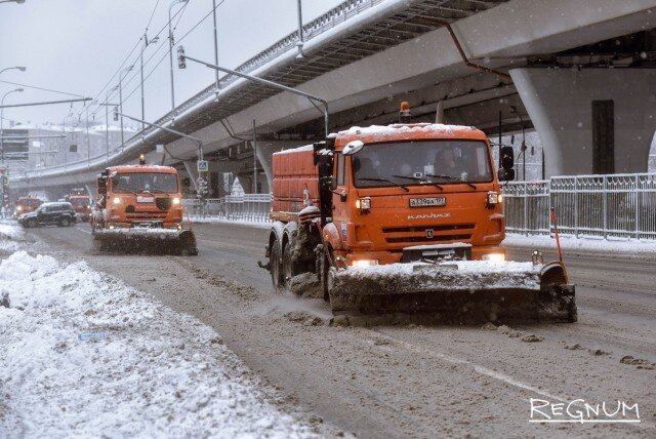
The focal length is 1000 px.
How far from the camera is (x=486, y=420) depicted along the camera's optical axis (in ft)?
20.3

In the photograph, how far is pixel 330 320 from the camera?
11125mm

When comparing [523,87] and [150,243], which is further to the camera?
[523,87]

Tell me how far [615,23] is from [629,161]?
9294 millimetres

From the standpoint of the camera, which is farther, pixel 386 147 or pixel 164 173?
pixel 164 173

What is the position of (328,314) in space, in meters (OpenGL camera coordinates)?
(0.01, -1.14, -11.98)

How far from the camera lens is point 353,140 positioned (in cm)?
1175

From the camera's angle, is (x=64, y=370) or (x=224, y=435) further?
(x=64, y=370)

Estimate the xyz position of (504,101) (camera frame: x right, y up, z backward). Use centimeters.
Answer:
(808, 541, -4569)

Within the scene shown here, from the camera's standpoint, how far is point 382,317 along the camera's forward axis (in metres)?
11.1

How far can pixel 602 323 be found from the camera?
10758 mm

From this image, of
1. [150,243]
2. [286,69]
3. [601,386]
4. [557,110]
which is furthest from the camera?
[286,69]

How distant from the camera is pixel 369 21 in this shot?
32969 mm

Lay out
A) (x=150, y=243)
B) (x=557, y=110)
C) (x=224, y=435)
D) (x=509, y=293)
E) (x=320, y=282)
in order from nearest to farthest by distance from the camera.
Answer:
(x=224, y=435), (x=509, y=293), (x=320, y=282), (x=150, y=243), (x=557, y=110)

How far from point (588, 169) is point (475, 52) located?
5.82 meters

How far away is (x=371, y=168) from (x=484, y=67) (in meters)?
23.1

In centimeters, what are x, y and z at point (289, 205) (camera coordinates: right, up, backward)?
(-58, 21, -1516)

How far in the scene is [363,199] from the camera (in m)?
11.1

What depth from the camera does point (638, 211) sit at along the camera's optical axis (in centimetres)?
2678

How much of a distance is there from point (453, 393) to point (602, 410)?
1090mm

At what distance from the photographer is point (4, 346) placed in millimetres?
9742

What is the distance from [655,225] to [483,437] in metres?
21.9

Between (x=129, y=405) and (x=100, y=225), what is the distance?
71.2 ft
